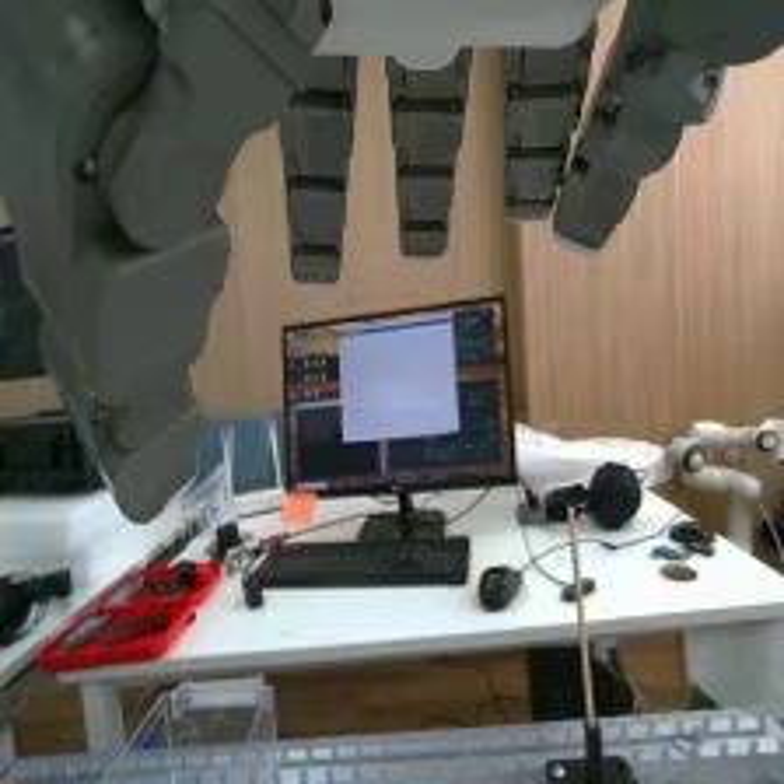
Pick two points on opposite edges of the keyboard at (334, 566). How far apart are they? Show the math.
Physical size ~ 41.3 cm
Edges: (260, 570), (466, 560)
Apparent size = sqrt((466 - 260)**2 + (570 - 560)**2) = 206 px
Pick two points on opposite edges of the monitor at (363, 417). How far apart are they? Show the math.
Physical size ~ 52.3 cm
Edges: (284, 423), (507, 408)
Apparent size = sqrt((507 - 284)**2 + (423 - 408)**2) = 224 px
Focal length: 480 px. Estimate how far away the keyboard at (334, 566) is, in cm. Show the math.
Depth = focal length * physical size / apparent size = 480 * 41.3 / 206 = 96.2 cm
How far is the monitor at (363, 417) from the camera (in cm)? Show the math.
Depth = focal length * physical size / apparent size = 480 * 52.3 / 224 = 112.1 cm
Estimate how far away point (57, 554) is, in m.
1.01
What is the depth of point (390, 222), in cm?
267.7
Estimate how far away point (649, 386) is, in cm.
252.1
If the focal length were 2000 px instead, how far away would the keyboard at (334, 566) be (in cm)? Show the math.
Depth = focal length * physical size / apparent size = 2000 * 41.3 / 206 = 401.0 cm
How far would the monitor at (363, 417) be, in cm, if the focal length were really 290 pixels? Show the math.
Depth = focal length * physical size / apparent size = 290 * 52.3 / 224 = 67.7 cm
